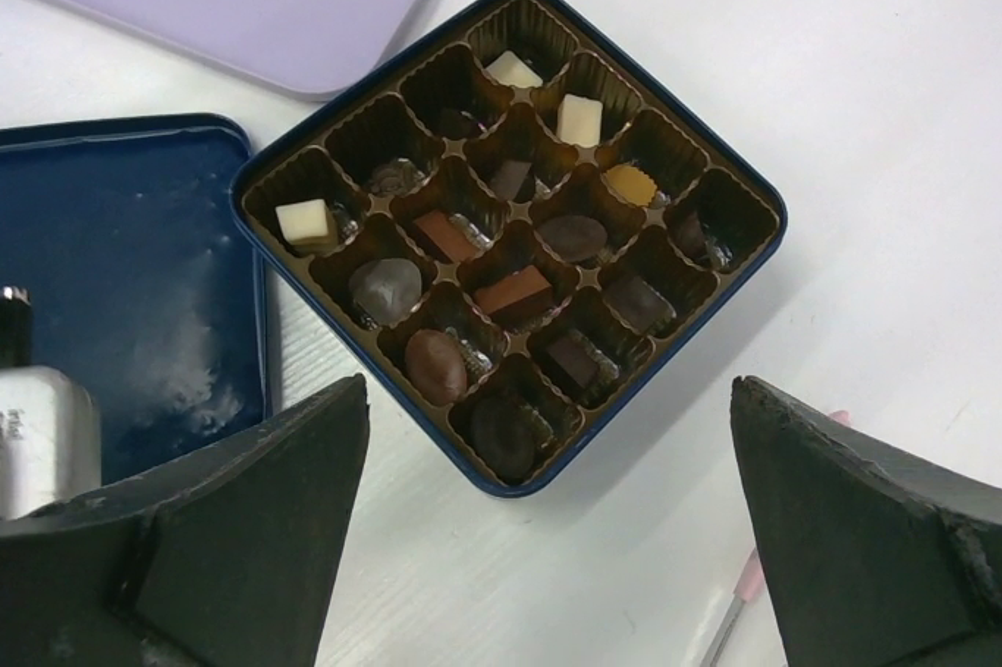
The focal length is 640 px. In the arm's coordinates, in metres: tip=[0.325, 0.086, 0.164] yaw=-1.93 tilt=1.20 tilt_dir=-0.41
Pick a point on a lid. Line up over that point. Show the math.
Lid: pixel (84, 204)
Where the gripper would land: (517, 449)
Gap right in the picture ≈ -0.215 m
Gap up in the picture ≈ 0.120 m
Picture right, in the arm's axes = (cos(yaw), sin(yaw)) = (cos(-1.93), sin(-1.93)) = (-0.352, -0.936)
Picture up, in the arm's axes = (-sin(yaw), cos(yaw)) = (0.936, -0.352)
Move = gap right × picture right + gap up × picture up = -0.215 × (-0.352, -0.936) + 0.120 × (0.936, -0.352) = (0.188, 0.159) m
New position = tip + move = (0.325, 0.086) + (0.188, 0.159) = (0.513, 0.245) m
Distance to move = √(0.188² + 0.159²) = 0.246 m
Lined up to begin with (within 0.02 m)? 0.246 ≥ 0.02, so no
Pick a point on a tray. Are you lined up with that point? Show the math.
Tray: pixel (430, 118)
Where the gripper would land: (517, 449)
Gap right in the picture ≈ -0.046 m
Gap up in the picture ≈ 0.161 m
Picture right, in the arm's axes = (cos(yaw), sin(yaw)) = (cos(-1.93), sin(-1.93)) = (-0.352, -0.936)
Picture up, in the arm's axes = (-sin(yaw), cos(yaw)) = (0.936, -0.352)
Move = gap right × picture right + gap up × picture up = -0.046 × (-0.352, -0.936) + 0.161 × (0.936, -0.352) = (0.167, -0.014) m
New position = tip + move = (0.325, 0.086) + (0.167, -0.014) = (0.492, 0.072) m
Distance to move = √(0.167² + (-0.014)²) = 0.168 m
Lined up (within 0.02 m)? 0.168 ≥ 0.02, so no
